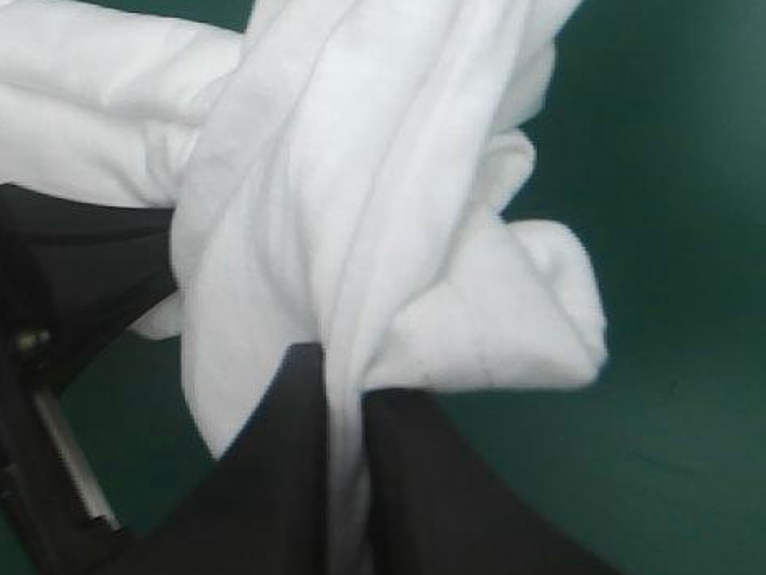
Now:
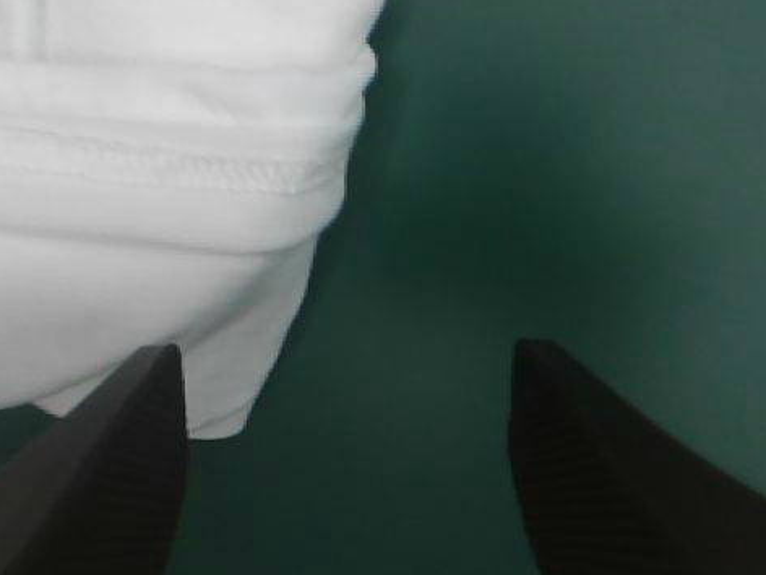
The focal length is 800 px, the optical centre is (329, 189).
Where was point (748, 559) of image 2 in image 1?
on the gripper
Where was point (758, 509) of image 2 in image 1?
on the gripper
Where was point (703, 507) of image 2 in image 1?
on the gripper
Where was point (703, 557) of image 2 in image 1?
on the gripper
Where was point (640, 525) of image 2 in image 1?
on the gripper
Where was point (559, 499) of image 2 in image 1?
on the gripper
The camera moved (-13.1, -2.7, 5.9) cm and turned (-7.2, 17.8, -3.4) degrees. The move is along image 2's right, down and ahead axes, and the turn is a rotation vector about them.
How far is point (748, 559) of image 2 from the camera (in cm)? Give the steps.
Same point in image 1: it moves with the camera, so can't triangulate
Depth by eye ≈ 6.6 cm
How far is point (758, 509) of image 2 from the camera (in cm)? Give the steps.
Same point in image 1: it moves with the camera, so can't triangulate
Depth by eye ≈ 7.5 cm
